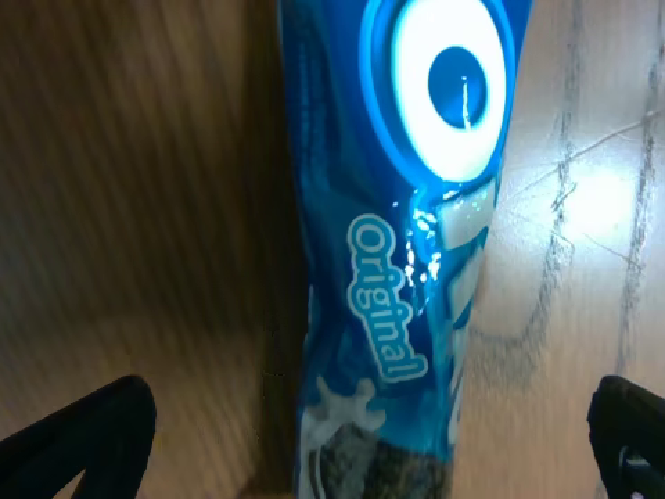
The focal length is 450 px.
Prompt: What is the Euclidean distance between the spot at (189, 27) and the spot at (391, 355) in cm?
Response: 8.6 cm

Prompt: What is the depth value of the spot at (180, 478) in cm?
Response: 15.3 cm

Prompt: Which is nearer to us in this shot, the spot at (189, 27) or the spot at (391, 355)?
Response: the spot at (391, 355)

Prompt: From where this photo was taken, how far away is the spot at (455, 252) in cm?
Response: 7.5 cm

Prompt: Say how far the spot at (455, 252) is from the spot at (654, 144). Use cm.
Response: 7.5 cm

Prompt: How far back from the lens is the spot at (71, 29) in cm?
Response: 10.7 cm

